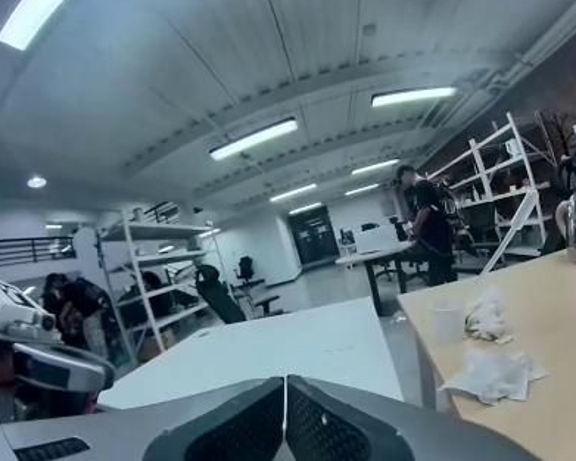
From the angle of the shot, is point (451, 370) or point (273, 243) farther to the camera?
point (273, 243)

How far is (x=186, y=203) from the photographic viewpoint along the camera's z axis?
14.365ft

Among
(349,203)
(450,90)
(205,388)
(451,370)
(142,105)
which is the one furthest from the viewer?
(349,203)

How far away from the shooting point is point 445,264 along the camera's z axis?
1930 mm

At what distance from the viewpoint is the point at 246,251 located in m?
5.29

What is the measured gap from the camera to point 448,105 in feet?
10.32

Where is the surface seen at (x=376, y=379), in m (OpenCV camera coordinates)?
(0.149, 0.240, 0.302)

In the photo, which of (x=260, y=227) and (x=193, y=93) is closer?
(x=193, y=93)

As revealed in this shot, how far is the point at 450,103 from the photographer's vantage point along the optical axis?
3094 mm

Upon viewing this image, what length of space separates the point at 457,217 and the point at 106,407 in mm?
2648

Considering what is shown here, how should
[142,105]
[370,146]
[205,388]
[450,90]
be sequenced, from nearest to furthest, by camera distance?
[205,388] < [142,105] < [450,90] < [370,146]

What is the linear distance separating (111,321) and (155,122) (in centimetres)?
259.3

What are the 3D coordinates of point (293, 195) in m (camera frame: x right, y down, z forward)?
(0.142, -0.846, 5.359)

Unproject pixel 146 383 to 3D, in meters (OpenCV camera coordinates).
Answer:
(-0.409, 0.421, 0.474)

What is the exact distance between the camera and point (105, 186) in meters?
3.11

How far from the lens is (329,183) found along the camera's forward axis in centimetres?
519.6

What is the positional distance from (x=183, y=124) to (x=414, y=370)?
347.0 cm

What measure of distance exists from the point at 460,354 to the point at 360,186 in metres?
5.30

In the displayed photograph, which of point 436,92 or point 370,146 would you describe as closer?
point 436,92

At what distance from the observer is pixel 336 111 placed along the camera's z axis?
10.905ft

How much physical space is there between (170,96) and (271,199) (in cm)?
326.1

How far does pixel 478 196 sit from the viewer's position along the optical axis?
3.21 metres

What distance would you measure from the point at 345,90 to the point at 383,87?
1.929 feet
